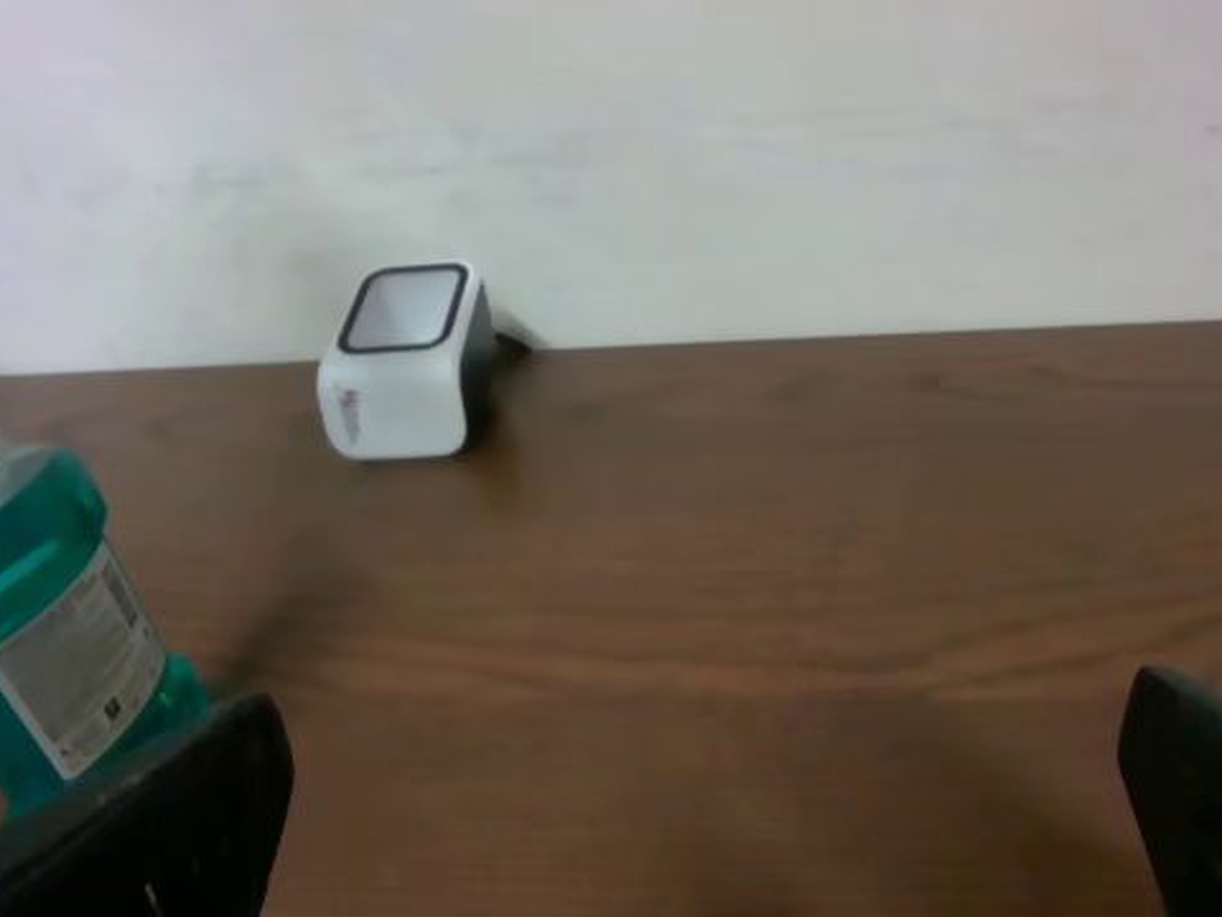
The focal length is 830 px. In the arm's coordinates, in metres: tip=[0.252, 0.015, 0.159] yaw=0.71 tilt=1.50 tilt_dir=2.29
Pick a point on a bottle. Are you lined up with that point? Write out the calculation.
Bottle: pixel (54, 620)
Where the gripper would land if lowered vertically: below the image
Error right in the image: about -0.204 m
Error up in the image: about 0.129 m
Image right, in the arm's axes = (cos(yaw), sin(yaw)) = (cos(0.71), sin(0.71)) = (0.758, 0.652)
Image up, in the arm's axes = (-sin(yaw), cos(yaw)) = (-0.652, 0.758)
Move = error right * image right + error up * image up = -0.204 * (0.758, 0.652) + 0.129 * (-0.652, 0.758) = (-0.239, -0.035) m
Target = tip + move = (0.252, 0.015) + (-0.239, -0.035) = (0.013, -0.020) m
Length of the move = sqrt((-0.239)^2 + (-0.035)^2) = 0.242 m
Lined up (within 0.02 m)? 0.242 >= 0.02, so no
